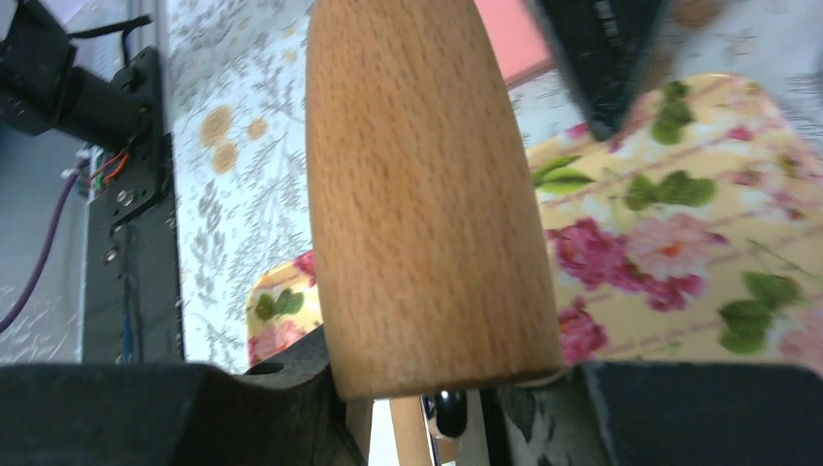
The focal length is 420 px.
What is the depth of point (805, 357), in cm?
15.6
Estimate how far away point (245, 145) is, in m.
0.34
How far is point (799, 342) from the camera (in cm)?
15.8
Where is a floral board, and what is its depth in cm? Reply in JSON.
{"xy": [681, 216], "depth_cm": 18.7}
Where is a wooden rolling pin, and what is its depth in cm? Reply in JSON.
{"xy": [436, 281], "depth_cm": 6.6}
